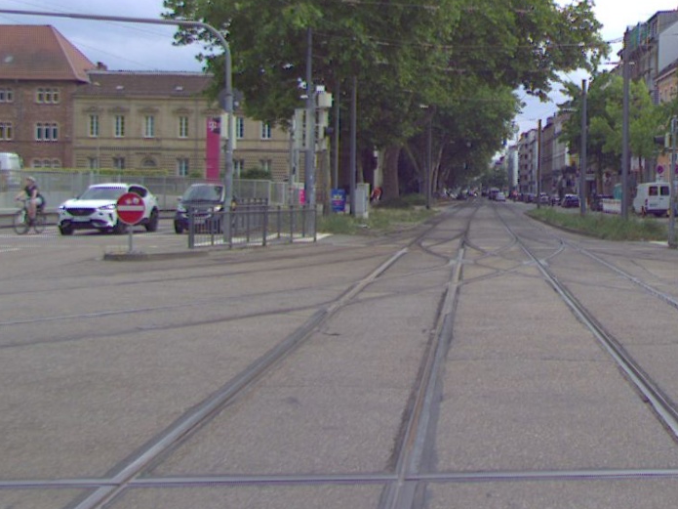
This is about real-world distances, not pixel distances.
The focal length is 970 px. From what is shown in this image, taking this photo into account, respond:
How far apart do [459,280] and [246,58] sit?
1971 cm

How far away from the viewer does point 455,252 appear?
71.8ft

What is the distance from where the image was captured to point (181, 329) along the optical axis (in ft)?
33.5

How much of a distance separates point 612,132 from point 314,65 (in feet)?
122

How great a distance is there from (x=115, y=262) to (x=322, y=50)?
803 inches

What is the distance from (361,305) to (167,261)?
7380 millimetres

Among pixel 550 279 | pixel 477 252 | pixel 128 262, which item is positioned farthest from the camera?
pixel 477 252

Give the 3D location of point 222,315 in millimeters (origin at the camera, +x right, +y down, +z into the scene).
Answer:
(-1251, 648, 11272)

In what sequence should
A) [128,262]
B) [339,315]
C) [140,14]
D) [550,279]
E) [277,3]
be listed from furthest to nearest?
1. [277,3]
2. [140,14]
3. [128,262]
4. [550,279]
5. [339,315]

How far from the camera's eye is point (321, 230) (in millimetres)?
29199

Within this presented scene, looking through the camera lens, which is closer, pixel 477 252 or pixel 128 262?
pixel 128 262

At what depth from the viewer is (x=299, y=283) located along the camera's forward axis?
48.3ft

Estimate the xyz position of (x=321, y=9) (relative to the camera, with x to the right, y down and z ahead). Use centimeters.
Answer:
(-50, -765, 3144)

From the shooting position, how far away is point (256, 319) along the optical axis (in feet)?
35.9

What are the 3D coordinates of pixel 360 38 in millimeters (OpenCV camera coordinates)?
(841, -7290, 33911)

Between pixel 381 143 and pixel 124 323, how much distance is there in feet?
130

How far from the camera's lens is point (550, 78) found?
54.2 meters

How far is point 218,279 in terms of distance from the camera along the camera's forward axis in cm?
1521

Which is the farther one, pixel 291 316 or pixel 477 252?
pixel 477 252

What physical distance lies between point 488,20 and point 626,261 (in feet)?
112

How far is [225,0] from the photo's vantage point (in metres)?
34.8

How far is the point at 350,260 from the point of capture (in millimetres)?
18985
